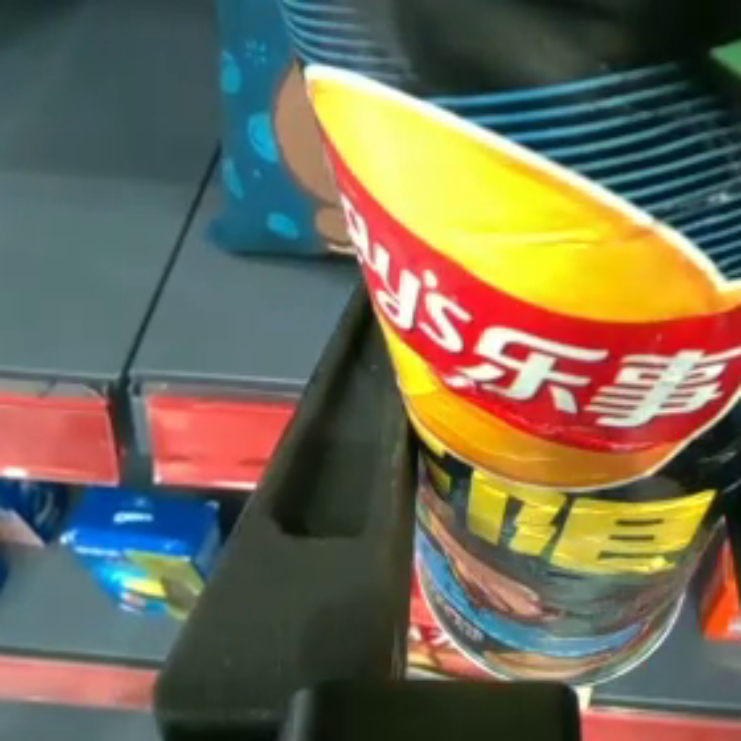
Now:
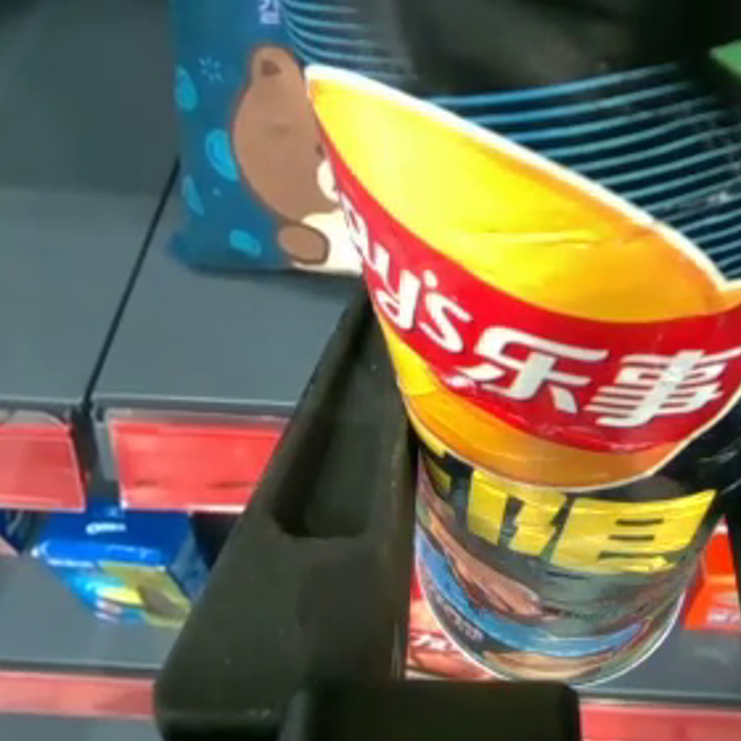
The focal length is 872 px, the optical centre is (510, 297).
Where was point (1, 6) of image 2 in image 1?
[51, 2]
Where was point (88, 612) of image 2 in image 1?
[112, 603]
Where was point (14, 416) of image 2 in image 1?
[55, 388]
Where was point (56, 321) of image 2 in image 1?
[97, 300]
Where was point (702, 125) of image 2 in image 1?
on the gripper
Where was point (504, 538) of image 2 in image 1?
on the gripper
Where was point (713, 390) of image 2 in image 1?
on the gripper
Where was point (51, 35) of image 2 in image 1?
[98, 30]
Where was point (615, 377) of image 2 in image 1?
on the gripper
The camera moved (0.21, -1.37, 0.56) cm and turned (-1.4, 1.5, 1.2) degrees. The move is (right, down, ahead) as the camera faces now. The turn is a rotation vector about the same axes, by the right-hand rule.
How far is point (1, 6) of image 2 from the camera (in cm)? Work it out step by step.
Match in image 1: (51, 2)
Lens distortion: small
With the camera's turn undone = (51, 2) rotated by (1.4, -1.5, -1.2) degrees = (11, -16)
Shift in y = -16 - 6 = -22 px
Pixels from centre = -16 - 297 = -313 px
Depth = (focal length × move down - pixels from centre × move ahead) / shift = (872 × (-1.37) - (-313) × 0.56) / (-22) = (-1194.64 - (-175.28)) / (-22) = -1019.36 / (-22) = 46.3 cm
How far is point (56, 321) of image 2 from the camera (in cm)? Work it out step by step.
Match in image 1: (97, 300)
Lens distortion: small
With the camera's turn undone = (97, 300) rotated by (1.4, -1.5, -1.2) degrees = (69, 288)
Shift in y = 288 - 321 = -33 px
Pixels from centre = 288 - 297 = -9 px
Depth = (focal length × move down - pixels from centre × move ahead) / shift = (872 × (-1.37) - (-9) × 0.56) / (-33) = (-1194.64 - (-5.04)) / (-33) = -1189.6 / (-33) = 36.0 cm
